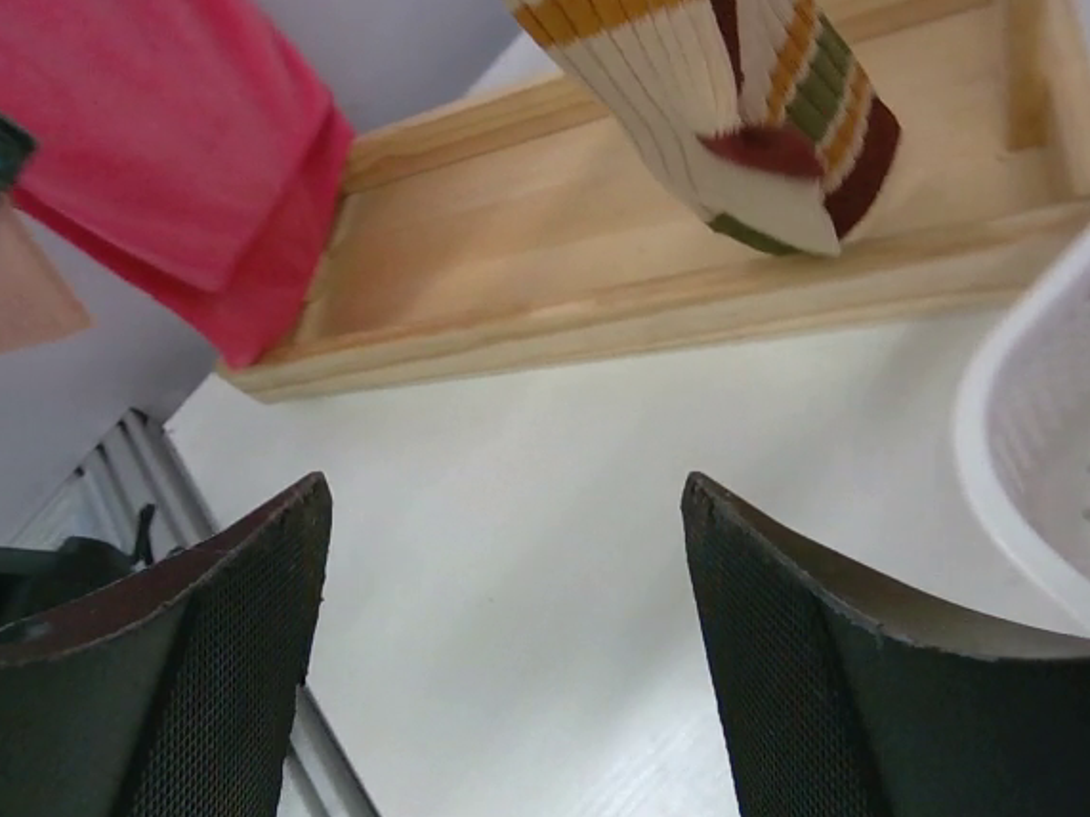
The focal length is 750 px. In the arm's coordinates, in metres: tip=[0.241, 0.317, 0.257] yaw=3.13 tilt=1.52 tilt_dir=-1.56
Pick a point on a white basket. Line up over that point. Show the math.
White basket: pixel (1041, 417)
Where the gripper would land: (775, 734)
Error right in the image ≈ 0.136 m
Error up in the image ≈ 0.095 m
Image right, in the arm's axes = (cos(yaw), sin(yaw)) = (cos(3.13), sin(3.13)) = (-1.000, 0.012)
Image up, in the arm's axes = (-sin(yaw), cos(yaw)) = (-0.012, -1.000)
Move = error right × image right + error up × image up = 0.136 × (-1.000, 0.012) + 0.095 × (-0.012, -1.000) = (-0.137, -0.093) m
Target = tip + move = (0.241, 0.317) + (-0.137, -0.093) = (0.104, 0.224) m
Length of the move = √((-0.137)² + (-0.093)²) = 0.166 m
Lined up already (within 0.02 m)? 0.166 ≥ 0.02, so no
